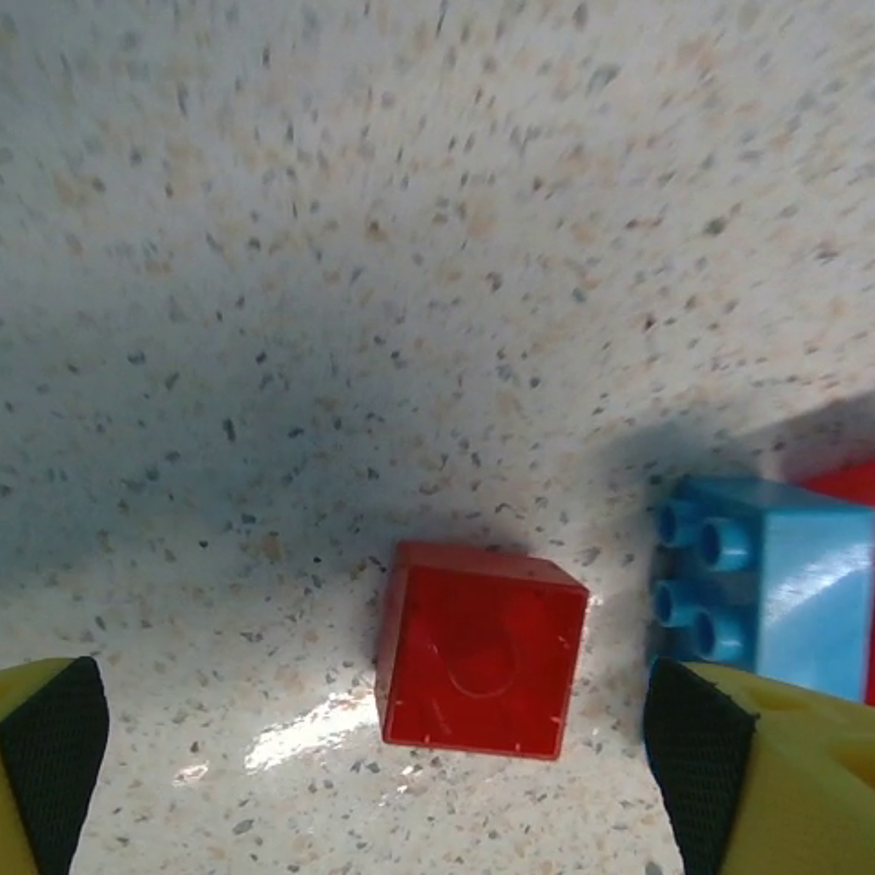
> Suppose the small square red plastic brick located at (480, 648) is centered in the frame; which way should the camera turn to center the light blue studded brick located at (768, 595) instead, left or right?
right
> If objects are stored in an array ordered by image column, with index 0 at the left, which gets the last index: the small square red plastic brick located at (480, 648) or the light blue studded brick located at (768, 595)?
the light blue studded brick
